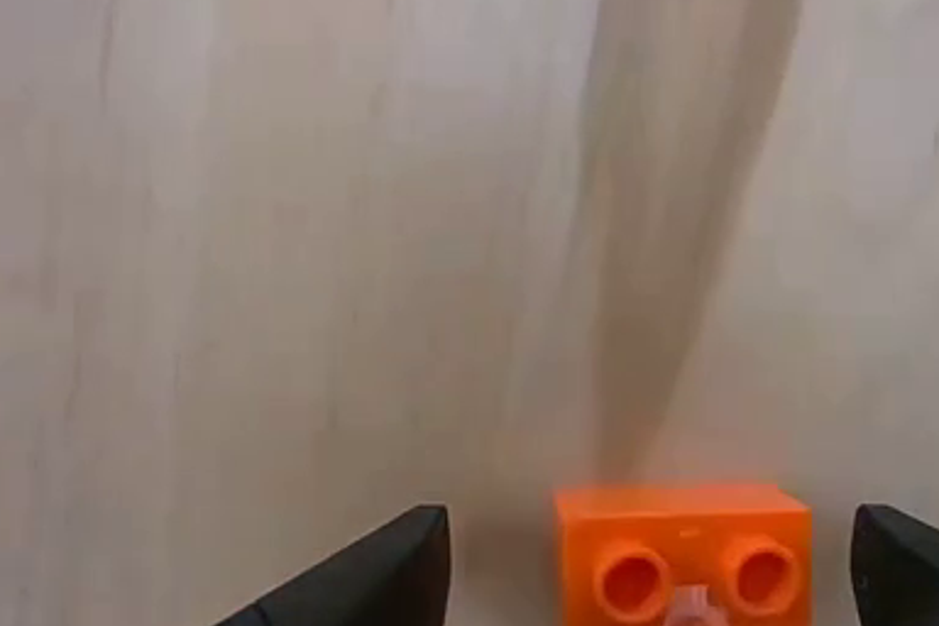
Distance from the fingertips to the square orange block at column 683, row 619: 1.3 centimetres.
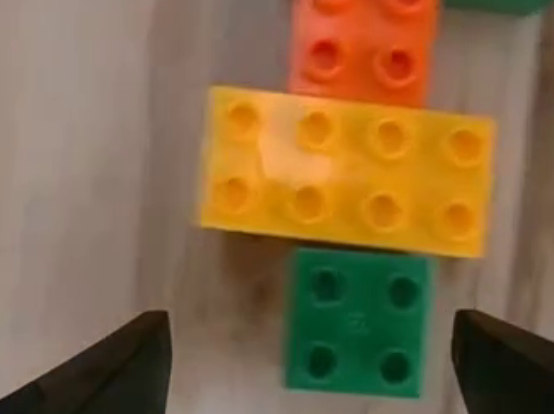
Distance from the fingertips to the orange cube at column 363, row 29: 6.6 centimetres.
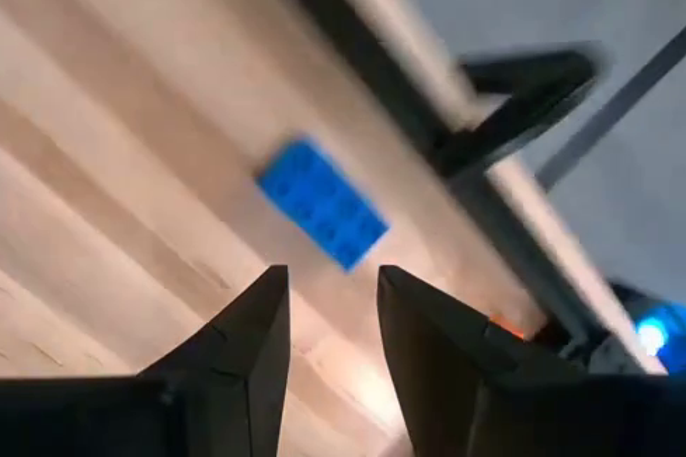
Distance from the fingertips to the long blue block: 11.3 centimetres.
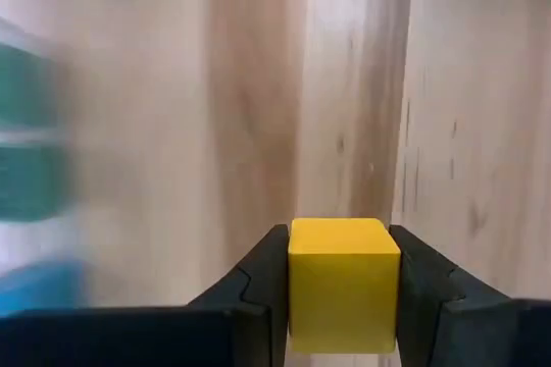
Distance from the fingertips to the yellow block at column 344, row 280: 3.0 centimetres.
